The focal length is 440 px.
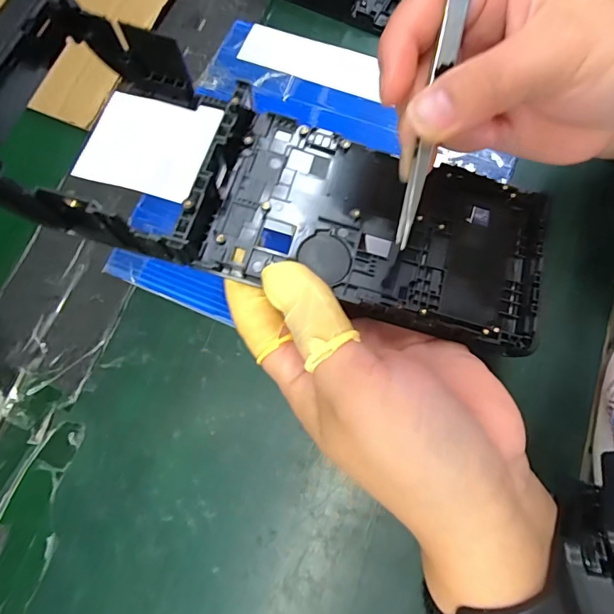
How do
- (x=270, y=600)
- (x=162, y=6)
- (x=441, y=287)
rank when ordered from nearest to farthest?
1. (x=441, y=287)
2. (x=270, y=600)
3. (x=162, y=6)

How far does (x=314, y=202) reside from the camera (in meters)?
0.182

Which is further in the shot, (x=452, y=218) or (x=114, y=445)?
(x=114, y=445)

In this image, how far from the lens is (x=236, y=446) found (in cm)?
25.7

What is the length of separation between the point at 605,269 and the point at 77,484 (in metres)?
0.313

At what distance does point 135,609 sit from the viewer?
253mm

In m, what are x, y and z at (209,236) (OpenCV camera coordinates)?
(-0.037, -0.029, 0.176)

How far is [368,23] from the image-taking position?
0.273 metres

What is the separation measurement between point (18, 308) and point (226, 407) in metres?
0.141

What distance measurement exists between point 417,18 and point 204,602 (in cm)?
27.8

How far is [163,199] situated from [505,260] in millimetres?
200

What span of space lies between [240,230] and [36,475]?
0.191 metres

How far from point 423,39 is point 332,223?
7.7cm

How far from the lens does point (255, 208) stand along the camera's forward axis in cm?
18.0

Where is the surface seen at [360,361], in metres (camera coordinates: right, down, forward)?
(0.017, 0.016, 0.138)

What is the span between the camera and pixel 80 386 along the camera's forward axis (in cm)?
27.3

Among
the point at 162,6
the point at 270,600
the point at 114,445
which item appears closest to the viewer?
the point at 270,600

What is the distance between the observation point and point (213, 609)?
0.243 m

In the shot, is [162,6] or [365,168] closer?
[365,168]

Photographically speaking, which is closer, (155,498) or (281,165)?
(281,165)

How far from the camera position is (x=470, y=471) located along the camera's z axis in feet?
0.432

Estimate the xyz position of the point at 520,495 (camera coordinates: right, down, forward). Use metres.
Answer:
(0.070, 0.060, 0.145)

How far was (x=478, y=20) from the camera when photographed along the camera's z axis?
14.0cm
